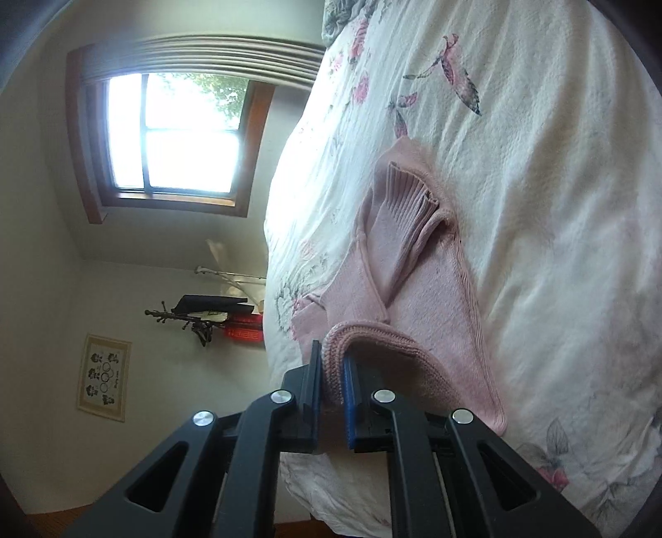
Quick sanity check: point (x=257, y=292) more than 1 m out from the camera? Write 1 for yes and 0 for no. 1
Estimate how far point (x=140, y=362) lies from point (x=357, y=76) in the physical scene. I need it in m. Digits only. 2.864
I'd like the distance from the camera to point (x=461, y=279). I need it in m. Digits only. 0.197
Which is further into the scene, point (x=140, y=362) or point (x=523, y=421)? point (x=140, y=362)
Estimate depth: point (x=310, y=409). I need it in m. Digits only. 0.083
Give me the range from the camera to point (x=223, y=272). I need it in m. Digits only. 2.894
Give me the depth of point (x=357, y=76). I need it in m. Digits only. 0.398
